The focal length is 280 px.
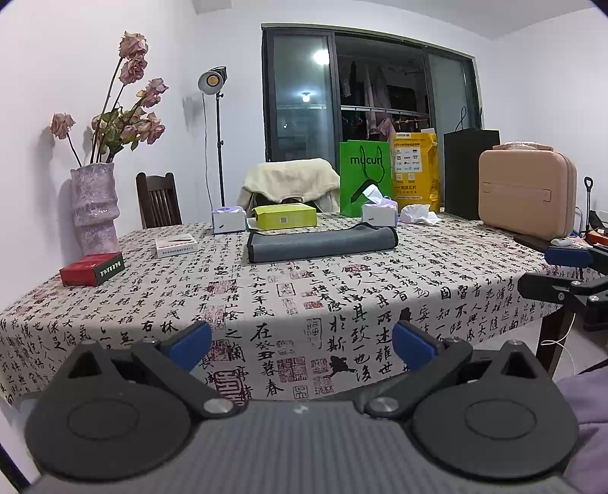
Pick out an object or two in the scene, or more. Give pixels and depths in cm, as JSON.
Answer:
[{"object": "beige hard case", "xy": [526, 194], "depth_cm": 56.1}, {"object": "red box", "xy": [92, 269], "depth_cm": 40.7}, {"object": "green paper bag", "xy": [366, 177], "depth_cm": 96.1}, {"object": "towel", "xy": [321, 243], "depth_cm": 53.2}, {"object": "white box", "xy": [177, 245], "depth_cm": 59.8}, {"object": "lime-green box", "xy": [285, 216], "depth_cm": 82.0}]

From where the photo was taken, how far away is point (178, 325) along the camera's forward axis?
0.303 meters

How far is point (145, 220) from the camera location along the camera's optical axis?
3.603ft

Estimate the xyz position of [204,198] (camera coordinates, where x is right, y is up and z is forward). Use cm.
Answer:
(-74.5, 41.9, 205.1)

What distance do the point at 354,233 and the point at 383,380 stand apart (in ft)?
1.009

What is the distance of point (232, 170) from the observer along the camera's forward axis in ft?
7.177

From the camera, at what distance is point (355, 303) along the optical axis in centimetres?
34.0

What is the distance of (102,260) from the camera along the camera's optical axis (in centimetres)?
44.7

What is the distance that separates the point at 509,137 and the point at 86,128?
3800 millimetres

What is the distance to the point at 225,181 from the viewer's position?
216.9 centimetres

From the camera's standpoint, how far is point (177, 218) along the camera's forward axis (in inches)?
56.65

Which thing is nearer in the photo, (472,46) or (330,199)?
(330,199)

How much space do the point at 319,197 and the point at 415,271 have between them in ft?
4.710

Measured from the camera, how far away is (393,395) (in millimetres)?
62

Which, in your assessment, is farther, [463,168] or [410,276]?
[463,168]

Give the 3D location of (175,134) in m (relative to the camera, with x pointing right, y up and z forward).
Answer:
(-0.827, 0.778, 1.607)

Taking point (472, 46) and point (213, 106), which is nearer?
point (213, 106)

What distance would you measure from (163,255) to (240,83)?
6.784ft
